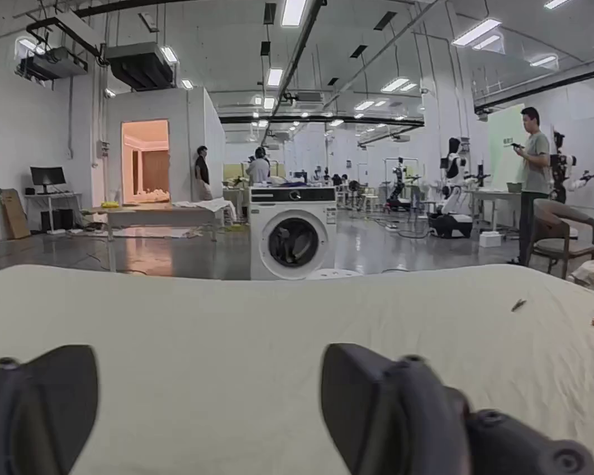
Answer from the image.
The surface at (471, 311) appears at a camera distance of 75.1 cm.
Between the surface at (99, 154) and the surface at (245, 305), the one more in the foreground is the surface at (245, 305).
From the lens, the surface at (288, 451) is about 33.6 cm away.
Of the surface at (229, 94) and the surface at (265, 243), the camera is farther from the surface at (229, 94).
